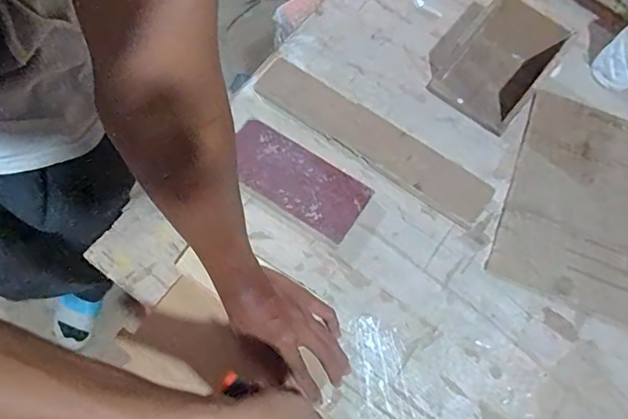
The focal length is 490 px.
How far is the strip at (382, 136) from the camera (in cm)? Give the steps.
Opposite edges: (264, 70), (482, 211)
True size ≈ 35.0 cm
Size in the image = sqrt((482 - 264)^2 + (211 - 70)^2) = 260 px
Distance = focal length * true size / size in the image = 490 * 35.0 / 260 = 66.0 cm
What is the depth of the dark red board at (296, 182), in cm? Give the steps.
Opposite edges: (236, 133), (361, 212)
True size ≈ 19.2 cm
Size in the image = sqrt((361 - 236)^2 + (212 - 133)^2) = 148 px
Distance = focal length * true size / size in the image = 490 * 19.2 / 148 = 63.6 cm
